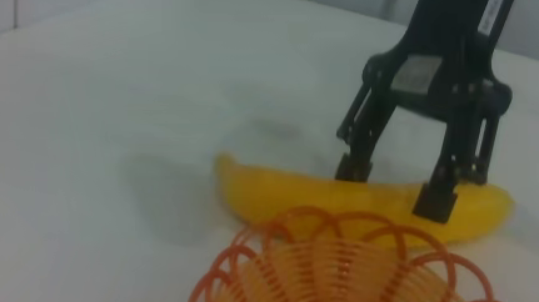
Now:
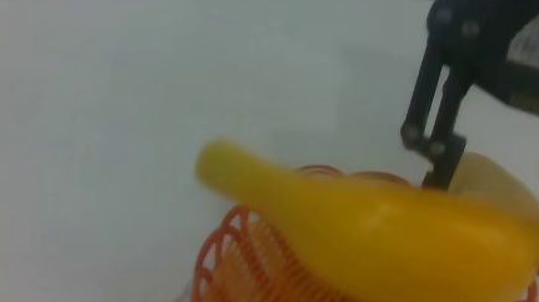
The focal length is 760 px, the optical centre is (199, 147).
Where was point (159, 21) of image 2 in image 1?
[151, 56]
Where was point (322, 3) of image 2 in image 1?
[311, 33]
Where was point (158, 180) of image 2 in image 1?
[150, 219]
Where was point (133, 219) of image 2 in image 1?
[126, 259]
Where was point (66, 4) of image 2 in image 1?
[60, 41]
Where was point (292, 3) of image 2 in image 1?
[281, 34]
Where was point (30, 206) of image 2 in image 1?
[26, 249]
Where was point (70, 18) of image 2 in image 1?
[64, 55]
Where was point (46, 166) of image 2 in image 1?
[41, 207]
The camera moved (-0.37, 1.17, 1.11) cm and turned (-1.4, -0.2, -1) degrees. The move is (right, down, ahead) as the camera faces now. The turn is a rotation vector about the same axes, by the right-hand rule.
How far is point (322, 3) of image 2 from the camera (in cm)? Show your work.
Same point in image 1: (311, 33)
Lens distortion: small
Without the rotation = (311, 33) rotated by (1.4, 0.2, 1) degrees = (316, 16)
Disparity in y = 16 - 3 = 13 px
Pixels from centre = 16 - 147 = -131 px
Depth = (focal length * move down - pixels from centre * move ahead) / disparity = (760 * 1.17 - (-131) * 1.11) / 13 = (889.2 - (-145.41)) / 13 = 1034.61 / 13 = 79.6 cm
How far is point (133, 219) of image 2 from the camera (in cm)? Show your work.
Same point in image 1: (126, 259)
Lens distortion: small
Without the rotation = (126, 259) rotated by (1.4, 0.2, 1) degrees = (127, 239)
Disparity in y = 239 - 219 = 20 px
Pixels from centre = 239 - 147 = 92 px
Depth = (focal length * move down - pixels from centre * move ahead) / disparity = (760 * 1.17 - 92 * 1.11) / 20 = (889.2 - 102.12) / 20 = 787.08 / 20 = 39.4 cm
